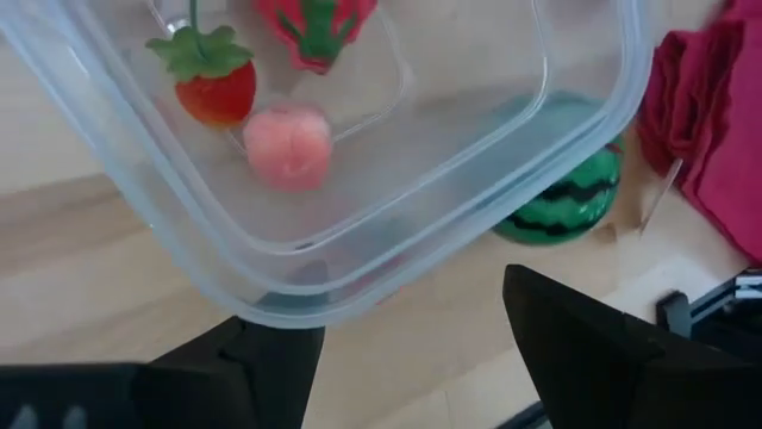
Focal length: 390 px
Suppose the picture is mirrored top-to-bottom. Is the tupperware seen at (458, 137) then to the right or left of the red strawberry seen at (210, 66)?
right
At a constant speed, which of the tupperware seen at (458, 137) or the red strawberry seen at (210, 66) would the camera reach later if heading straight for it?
the tupperware
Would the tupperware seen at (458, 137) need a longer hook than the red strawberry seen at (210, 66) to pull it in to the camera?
yes
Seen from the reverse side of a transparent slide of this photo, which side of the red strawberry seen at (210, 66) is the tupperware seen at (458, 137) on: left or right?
left
